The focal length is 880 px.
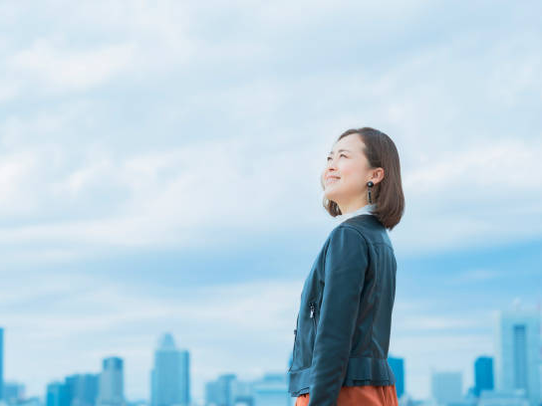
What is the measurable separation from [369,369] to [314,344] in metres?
0.22

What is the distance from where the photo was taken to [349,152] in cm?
360

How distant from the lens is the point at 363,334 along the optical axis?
3.27 m

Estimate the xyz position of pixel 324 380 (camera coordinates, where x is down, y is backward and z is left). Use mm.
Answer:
(631, -3117, -189)

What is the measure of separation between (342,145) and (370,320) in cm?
76

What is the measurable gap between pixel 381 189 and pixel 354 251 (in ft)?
1.28

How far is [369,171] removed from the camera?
3570mm

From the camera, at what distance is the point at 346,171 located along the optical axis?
11.7ft

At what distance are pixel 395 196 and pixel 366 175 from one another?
0.14 m

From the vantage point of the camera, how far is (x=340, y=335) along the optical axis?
125 inches

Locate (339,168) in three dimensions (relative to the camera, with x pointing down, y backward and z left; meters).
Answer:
(-0.14, -3.58, -0.28)

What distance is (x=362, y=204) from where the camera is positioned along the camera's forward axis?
3.58m

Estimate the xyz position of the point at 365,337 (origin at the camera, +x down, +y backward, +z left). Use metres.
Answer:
(0.50, -3.27, -0.35)

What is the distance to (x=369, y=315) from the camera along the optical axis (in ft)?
10.9

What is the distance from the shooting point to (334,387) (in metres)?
3.12

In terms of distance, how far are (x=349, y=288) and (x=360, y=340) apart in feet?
0.70

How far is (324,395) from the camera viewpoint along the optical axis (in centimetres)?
311

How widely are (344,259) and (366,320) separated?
10.0 inches
